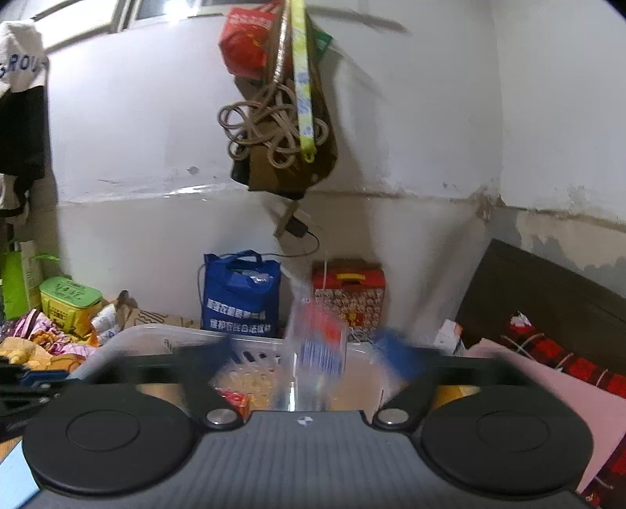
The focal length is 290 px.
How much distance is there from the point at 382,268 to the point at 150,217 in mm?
824

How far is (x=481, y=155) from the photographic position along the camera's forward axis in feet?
3.10

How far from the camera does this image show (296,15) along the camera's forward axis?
53.6 cm

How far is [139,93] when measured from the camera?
29.81 inches

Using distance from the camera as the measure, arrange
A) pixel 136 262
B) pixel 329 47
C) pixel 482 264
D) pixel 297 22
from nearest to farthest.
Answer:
1. pixel 297 22
2. pixel 329 47
3. pixel 136 262
4. pixel 482 264

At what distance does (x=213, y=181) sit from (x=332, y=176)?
1.260 feet

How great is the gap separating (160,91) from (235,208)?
0.50m

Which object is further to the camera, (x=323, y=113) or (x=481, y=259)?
(x=481, y=259)

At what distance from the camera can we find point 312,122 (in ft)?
2.02

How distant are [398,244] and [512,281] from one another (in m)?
0.44

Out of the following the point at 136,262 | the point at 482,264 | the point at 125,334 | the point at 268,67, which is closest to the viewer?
the point at 125,334

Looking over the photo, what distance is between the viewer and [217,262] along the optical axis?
0.89 m

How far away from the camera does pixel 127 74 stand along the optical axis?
2.378ft

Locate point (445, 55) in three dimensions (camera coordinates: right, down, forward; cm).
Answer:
(51.0, -79.6, 82.3)

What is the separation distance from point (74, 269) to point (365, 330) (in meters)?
1.17

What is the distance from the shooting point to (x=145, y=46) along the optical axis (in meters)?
0.70

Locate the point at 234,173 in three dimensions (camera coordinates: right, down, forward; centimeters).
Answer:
(-19.8, -23.4, 71.8)

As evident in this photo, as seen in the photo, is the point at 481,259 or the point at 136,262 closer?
the point at 136,262

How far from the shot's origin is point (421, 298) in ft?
3.53

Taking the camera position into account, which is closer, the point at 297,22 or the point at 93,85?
the point at 297,22

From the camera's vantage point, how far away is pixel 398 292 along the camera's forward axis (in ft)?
3.47

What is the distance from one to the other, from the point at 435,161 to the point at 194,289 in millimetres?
960

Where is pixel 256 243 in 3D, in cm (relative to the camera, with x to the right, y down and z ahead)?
(-17.8, -6.8, 95.3)
